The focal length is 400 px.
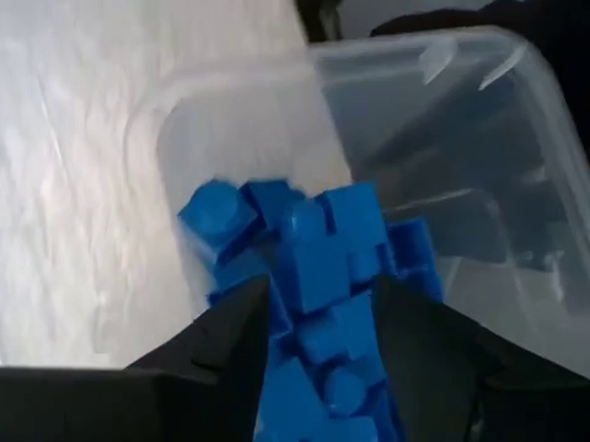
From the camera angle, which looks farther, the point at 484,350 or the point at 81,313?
the point at 81,313

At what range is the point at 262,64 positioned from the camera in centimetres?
30.9

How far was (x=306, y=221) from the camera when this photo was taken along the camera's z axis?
0.22 meters

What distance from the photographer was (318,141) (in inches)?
12.40

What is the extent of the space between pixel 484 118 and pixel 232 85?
0.574 ft

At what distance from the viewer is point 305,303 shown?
0.711ft

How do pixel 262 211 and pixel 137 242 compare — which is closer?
pixel 262 211

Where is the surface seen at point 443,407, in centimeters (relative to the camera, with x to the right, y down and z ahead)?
(2.5, 3.2, 6.9)

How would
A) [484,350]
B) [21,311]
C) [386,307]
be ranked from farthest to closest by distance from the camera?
[21,311]
[386,307]
[484,350]

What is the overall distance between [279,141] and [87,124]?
5.29 inches

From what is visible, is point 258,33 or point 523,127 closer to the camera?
point 523,127

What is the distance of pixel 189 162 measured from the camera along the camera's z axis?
277mm

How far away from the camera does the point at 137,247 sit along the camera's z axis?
10.08 inches

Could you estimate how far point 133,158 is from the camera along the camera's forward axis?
10.40 inches

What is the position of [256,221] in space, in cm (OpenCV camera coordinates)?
(-2.2, 0.0, 21.8)

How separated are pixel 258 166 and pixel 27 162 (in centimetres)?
15.2

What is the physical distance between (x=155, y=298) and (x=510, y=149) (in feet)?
0.75

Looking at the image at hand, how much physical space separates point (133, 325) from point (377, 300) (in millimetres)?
199

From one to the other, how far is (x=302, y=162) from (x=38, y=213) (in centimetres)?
18.4

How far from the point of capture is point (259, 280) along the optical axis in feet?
0.33

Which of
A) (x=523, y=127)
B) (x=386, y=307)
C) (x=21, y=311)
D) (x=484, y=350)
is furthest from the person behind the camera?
(x=21, y=311)

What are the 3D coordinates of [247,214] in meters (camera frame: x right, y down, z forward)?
(-0.024, -0.003, 0.202)

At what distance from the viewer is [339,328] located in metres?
0.22
